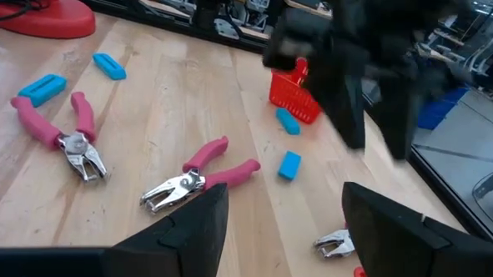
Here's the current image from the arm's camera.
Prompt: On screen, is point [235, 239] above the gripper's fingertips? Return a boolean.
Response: False

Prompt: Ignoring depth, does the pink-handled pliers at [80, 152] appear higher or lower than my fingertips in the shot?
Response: Higher

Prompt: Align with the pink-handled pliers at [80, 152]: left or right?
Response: left

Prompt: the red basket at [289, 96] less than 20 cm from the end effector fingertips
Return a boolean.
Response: False

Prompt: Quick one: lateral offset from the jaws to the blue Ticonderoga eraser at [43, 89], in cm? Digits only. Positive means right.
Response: -25

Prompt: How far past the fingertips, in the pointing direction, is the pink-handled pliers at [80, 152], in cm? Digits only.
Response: 14

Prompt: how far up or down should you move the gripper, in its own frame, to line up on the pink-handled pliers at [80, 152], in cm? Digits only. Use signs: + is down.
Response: 4

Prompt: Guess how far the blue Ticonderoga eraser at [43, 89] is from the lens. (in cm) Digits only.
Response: 30

